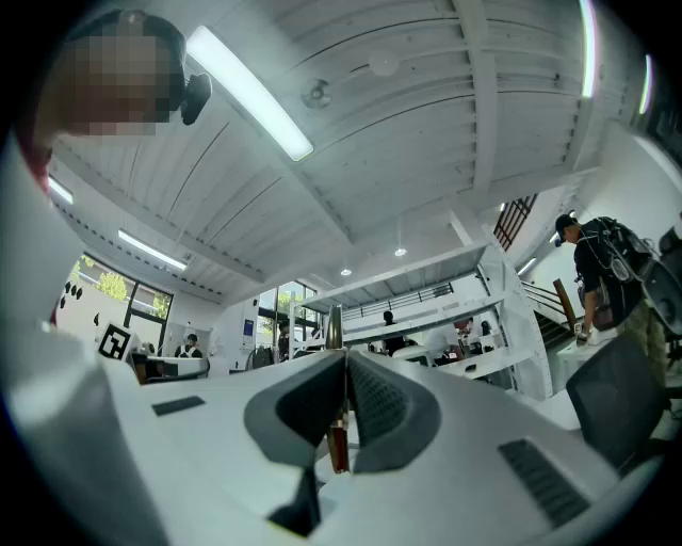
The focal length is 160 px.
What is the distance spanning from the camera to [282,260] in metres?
2.750

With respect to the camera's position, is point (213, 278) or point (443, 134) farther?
point (213, 278)

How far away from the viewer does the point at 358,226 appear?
2259 millimetres

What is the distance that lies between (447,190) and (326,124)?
5.425 ft

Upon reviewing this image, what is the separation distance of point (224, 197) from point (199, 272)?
222.6 centimetres

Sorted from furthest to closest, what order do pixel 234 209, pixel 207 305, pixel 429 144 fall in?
1. pixel 207 305
2. pixel 234 209
3. pixel 429 144

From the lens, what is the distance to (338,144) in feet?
4.164

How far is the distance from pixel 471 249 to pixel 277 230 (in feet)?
7.355

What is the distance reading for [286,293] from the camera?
5.801 metres

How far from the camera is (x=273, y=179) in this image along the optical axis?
1.478 m

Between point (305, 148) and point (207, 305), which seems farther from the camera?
point (207, 305)

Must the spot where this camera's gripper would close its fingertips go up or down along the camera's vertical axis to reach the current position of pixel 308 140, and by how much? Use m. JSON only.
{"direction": "up", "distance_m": 0.974}

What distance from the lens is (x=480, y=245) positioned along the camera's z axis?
1.028m

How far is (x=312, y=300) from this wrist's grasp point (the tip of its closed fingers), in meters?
1.532

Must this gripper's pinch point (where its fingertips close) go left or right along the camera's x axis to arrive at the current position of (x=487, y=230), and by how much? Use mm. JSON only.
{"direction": "right", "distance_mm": 1155}

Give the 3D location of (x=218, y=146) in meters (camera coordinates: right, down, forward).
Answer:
(-1.185, -1.172, 1.039)

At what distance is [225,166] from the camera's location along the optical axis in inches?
48.52

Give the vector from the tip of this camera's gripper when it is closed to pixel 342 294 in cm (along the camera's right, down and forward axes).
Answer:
(-2.3, 18.2, 150.5)

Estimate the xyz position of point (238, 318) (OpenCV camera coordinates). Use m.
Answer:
(-3.025, 1.314, 3.946)

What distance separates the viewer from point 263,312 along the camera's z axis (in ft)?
15.977

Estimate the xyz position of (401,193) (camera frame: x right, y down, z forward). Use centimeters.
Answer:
(68.6, -96.5, 181.3)

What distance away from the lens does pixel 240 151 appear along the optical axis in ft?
3.774

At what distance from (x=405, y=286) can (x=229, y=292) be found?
4.064 meters

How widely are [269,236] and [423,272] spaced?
2064mm

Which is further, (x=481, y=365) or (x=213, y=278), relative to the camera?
(x=213, y=278)

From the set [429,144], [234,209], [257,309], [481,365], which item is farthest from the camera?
[257,309]

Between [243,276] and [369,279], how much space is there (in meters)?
2.489
